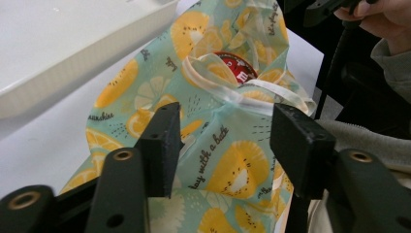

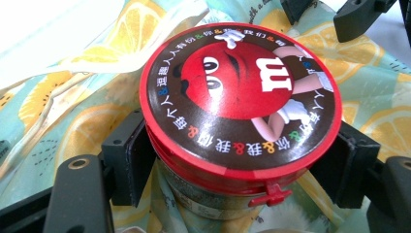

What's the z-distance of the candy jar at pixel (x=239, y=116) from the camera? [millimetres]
62 mm.
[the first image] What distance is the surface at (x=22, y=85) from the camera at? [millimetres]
174 mm.
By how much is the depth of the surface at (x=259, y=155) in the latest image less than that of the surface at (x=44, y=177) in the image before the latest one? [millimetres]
119 mm.
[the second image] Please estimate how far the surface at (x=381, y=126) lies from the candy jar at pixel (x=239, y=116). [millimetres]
102 mm.
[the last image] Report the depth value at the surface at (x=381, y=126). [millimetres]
115 mm.
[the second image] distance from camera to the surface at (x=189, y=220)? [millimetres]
95 mm.
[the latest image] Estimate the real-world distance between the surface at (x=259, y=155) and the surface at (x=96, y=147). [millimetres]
74 mm.
